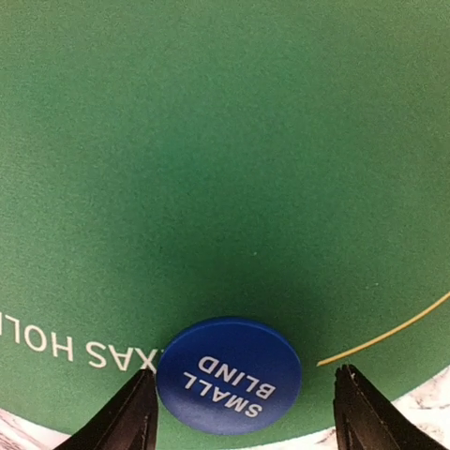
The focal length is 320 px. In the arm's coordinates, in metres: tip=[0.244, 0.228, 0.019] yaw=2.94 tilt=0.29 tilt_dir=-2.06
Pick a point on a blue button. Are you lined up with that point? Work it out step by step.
Blue button: pixel (229, 372)
Spot straight below the gripper: (246, 382)
Error right in the image: about -0.005 m
Error up in the image: about 0.005 m
Image right, in the arm's axes = (cos(yaw), sin(yaw)) = (cos(2.94), sin(2.94)) = (-0.980, 0.200)
Image up, in the arm's axes = (-sin(yaw), cos(yaw)) = (-0.200, -0.980)
Move = error right * image right + error up * image up = -0.005 * (-0.980, 0.200) + 0.005 * (-0.200, -0.980) = (0.004, -0.006) m
Goal = tip + move = (0.244, 0.228) + (0.004, -0.006) = (0.248, 0.222) m
Length of the move = sqrt(0.004^2 + (-0.006)^2) = 0.007 m
Lined up (within 0.02 m)? 0.007 < 0.02, so yes
